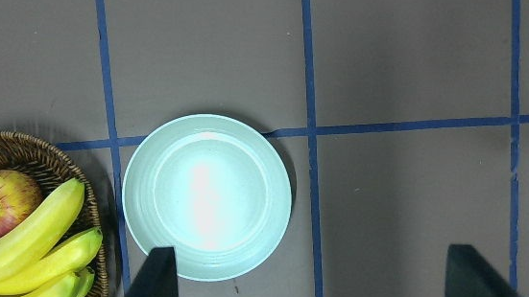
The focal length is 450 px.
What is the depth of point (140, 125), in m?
0.536
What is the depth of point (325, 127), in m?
0.533
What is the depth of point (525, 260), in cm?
54.9
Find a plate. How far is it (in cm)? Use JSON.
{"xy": [207, 194], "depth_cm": 53.9}
